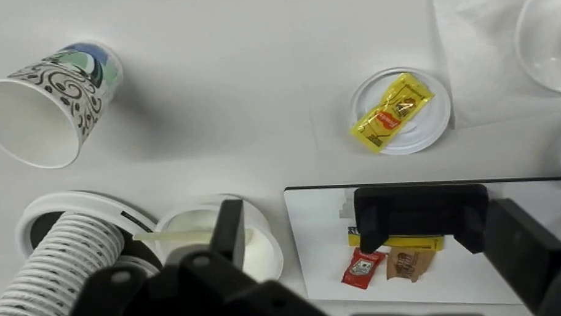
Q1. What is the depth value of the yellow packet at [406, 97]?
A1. 42.1 centimetres

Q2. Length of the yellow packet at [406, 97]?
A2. 7.8 centimetres

